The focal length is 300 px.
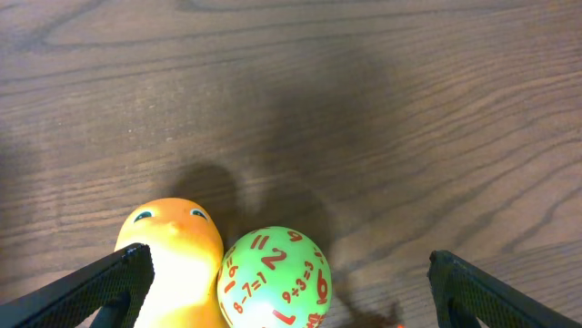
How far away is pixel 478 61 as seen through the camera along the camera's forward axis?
0.25m

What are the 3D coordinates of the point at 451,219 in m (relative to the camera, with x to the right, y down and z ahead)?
(0.120, 0.041, 0.215)

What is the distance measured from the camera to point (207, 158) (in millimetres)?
228

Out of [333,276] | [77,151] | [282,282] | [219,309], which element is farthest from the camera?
[77,151]

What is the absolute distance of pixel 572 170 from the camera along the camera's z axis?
22.3 centimetres

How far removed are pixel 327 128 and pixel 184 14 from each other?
0.16 metres

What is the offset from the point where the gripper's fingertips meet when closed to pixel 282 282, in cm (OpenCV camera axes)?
(-0.3, 2.4, 5.1)

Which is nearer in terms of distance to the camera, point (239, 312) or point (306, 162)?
point (239, 312)

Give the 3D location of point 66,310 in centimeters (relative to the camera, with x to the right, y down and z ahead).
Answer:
(-4.7, 3.1, 6.2)

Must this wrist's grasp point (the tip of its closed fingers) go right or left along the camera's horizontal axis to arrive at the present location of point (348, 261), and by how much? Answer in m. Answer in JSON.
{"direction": "right", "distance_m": 0.043}

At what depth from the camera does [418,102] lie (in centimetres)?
23.8

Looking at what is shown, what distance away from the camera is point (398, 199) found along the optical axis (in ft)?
0.72

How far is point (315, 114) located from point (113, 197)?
0.549ft

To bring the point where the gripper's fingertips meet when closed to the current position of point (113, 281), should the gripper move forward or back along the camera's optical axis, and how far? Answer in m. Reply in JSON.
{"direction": "back", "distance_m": 0.018}

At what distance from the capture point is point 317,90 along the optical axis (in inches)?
9.50

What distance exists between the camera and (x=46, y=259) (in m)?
0.21

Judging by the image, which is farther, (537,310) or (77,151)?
(77,151)

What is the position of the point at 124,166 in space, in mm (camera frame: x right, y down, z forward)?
(-127, 3, 227)

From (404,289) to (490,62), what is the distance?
0.652 ft

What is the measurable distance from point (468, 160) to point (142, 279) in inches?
9.09

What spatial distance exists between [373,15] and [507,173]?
0.558 ft

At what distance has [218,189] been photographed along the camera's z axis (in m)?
0.22

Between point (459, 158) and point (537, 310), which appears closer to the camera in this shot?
point (537, 310)

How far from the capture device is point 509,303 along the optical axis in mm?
64

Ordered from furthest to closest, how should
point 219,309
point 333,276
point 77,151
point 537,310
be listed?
point 77,151 > point 333,276 > point 219,309 > point 537,310

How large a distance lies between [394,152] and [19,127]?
29.9cm

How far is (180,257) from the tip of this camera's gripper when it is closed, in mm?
81
